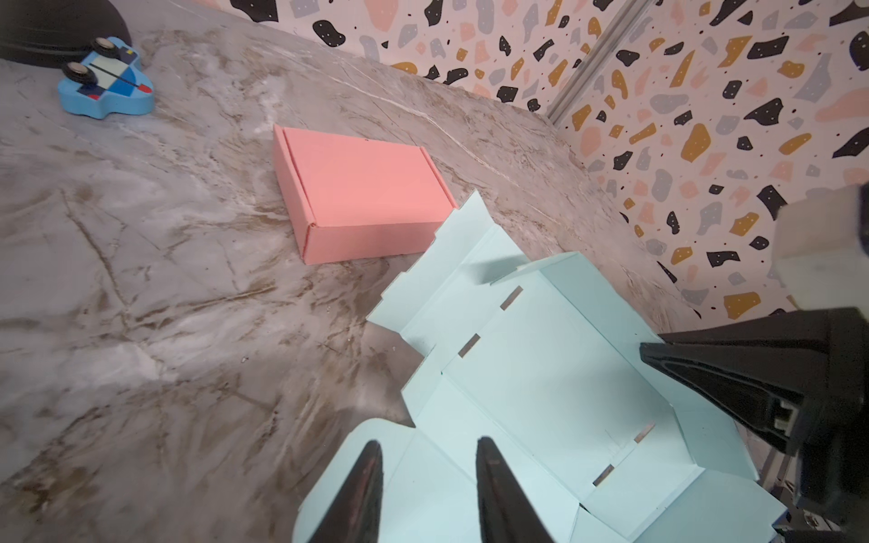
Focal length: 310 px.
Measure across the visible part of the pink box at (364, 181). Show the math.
Real span: about 11.0 cm
Endpoints: (360, 138), (373, 257)
Apparent span = sqrt((373 - 360)^2 + (257 - 138)^2) = 120 px
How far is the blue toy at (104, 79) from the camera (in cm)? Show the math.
Real span: about 5.8 cm
Endpoints: (100, 38), (108, 113)
Apparent span = sqrt((108 - 100)^2 + (113 - 38)^2) = 75 px
Distance = focal length * real span / apparent span = 310 * 5.8 / 75 = 24.0 cm
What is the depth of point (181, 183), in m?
0.236
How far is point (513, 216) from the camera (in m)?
0.433
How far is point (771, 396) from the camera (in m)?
0.157
